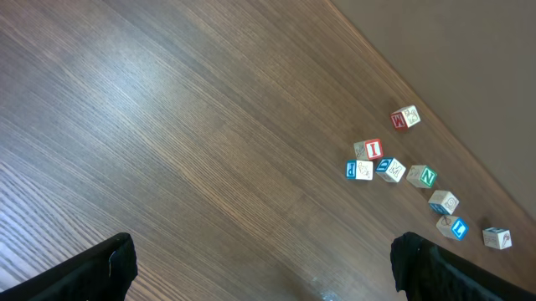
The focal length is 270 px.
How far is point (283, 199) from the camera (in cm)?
42.3
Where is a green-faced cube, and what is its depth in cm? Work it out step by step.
Location: (421, 176)
Opposite edges: (416, 187), (426, 166)
Apparent span = sqrt((426 - 416)**2 + (187 - 166)**2) = 23 px
True span ~ 4.2 cm
Depth = focal length * true span / apparent span = 270 * 4.2 / 23 = 49.3 cm
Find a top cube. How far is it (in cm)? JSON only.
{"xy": [404, 117], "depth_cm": 45.9}
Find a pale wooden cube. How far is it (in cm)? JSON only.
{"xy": [497, 238], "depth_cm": 49.7}
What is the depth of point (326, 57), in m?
0.464
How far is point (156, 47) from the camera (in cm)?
39.0
